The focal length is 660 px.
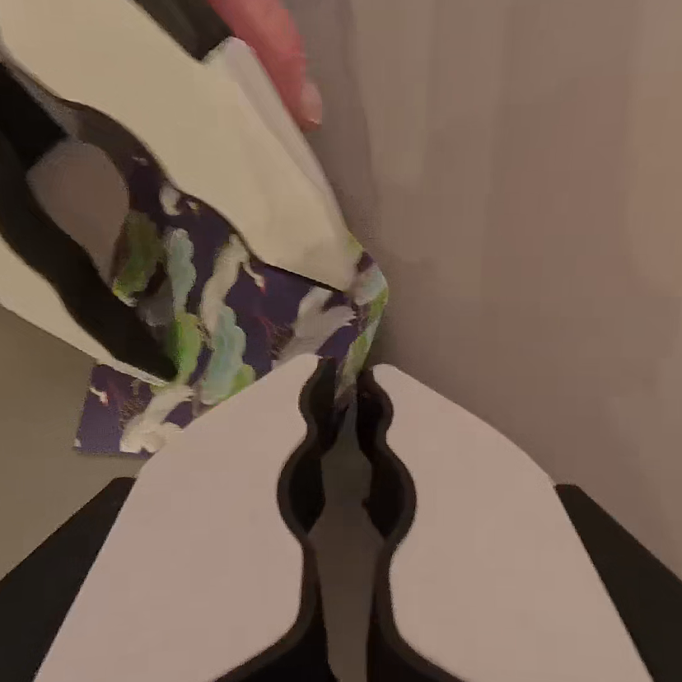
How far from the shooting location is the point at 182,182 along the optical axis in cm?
14.2

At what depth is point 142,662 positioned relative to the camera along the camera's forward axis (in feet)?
0.213

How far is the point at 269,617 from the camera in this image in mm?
70

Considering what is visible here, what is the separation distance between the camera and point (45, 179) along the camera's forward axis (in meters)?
0.197

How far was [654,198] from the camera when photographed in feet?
0.499

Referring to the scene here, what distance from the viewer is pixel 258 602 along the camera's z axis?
0.072 metres

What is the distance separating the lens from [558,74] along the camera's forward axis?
0.173m

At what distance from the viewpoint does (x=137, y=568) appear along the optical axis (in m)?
0.077
